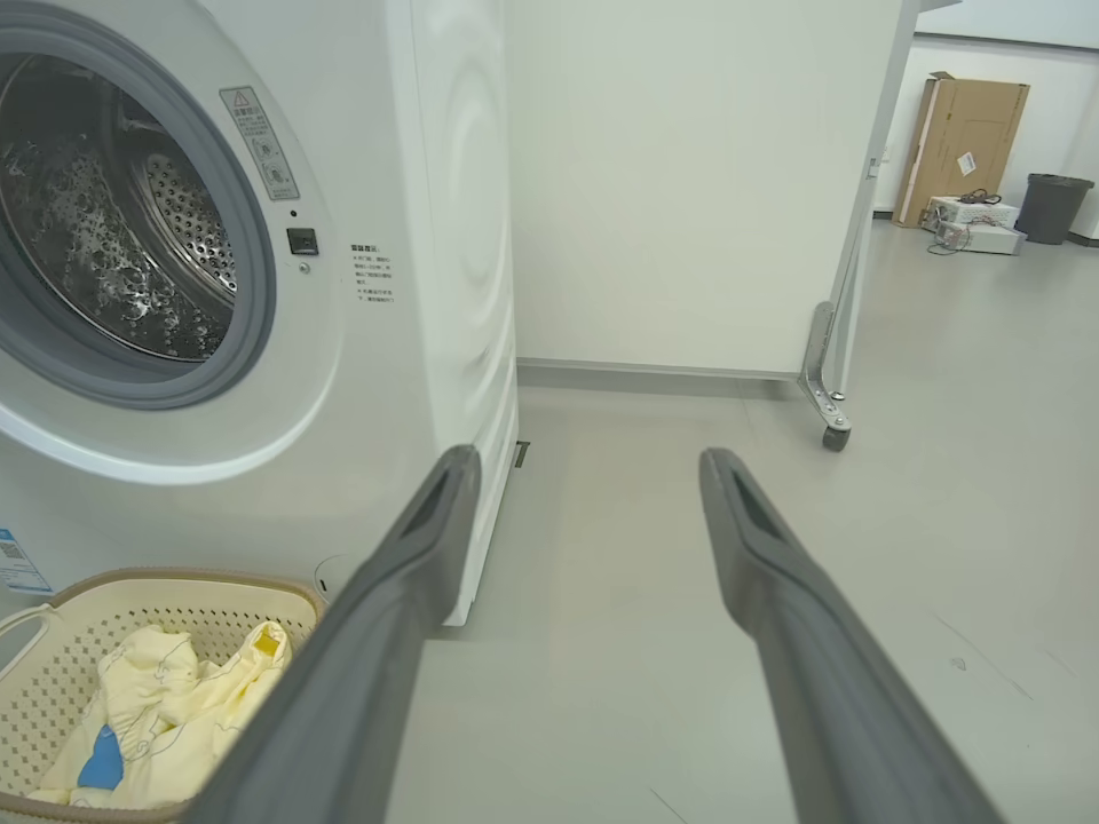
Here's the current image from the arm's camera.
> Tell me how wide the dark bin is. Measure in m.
0.23 metres
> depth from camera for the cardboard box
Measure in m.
2.54 metres
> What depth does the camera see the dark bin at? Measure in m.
2.42 metres
